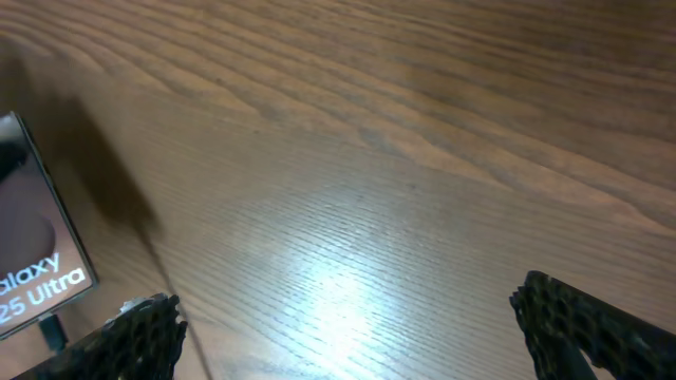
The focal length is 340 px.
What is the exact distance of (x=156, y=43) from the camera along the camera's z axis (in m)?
0.29

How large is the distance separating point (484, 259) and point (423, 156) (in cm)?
8.0

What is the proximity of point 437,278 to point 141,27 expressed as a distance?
1.030 feet

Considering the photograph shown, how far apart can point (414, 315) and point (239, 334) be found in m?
0.15

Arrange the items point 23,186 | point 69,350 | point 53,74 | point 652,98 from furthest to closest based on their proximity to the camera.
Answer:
point 53,74
point 23,186
point 652,98
point 69,350

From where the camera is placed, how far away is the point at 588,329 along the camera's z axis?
6.8 centimetres

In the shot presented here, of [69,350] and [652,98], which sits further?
[652,98]

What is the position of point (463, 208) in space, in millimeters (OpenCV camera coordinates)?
(87, 14, 231)

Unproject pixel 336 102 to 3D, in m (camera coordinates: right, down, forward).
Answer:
(0.001, -0.062, 0.249)

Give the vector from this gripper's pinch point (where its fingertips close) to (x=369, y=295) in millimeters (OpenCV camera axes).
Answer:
(26, 44, 160)

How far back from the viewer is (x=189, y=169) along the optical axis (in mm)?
288

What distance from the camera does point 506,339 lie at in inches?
9.08

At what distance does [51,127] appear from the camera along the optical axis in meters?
0.33

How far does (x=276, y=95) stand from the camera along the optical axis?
0.856ft

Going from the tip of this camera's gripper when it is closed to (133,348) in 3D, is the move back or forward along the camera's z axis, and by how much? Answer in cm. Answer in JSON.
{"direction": "back", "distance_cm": 2.1}

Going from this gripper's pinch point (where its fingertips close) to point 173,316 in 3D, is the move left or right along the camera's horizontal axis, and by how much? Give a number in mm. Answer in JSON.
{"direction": "left", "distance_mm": 43}

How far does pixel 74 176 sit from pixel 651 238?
1.496 feet

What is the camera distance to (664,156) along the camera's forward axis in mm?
198

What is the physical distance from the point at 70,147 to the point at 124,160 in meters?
0.07

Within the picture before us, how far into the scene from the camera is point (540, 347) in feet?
0.27

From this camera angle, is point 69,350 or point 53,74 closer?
point 69,350

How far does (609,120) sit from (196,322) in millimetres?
341

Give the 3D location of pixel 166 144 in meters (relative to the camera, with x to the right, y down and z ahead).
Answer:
(-0.144, -0.038, 0.292)

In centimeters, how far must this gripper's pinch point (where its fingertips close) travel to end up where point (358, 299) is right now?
17.0

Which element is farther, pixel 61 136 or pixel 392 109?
pixel 61 136

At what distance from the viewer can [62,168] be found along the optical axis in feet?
1.07

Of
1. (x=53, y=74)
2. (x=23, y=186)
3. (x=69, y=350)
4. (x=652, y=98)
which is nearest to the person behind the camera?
(x=69, y=350)
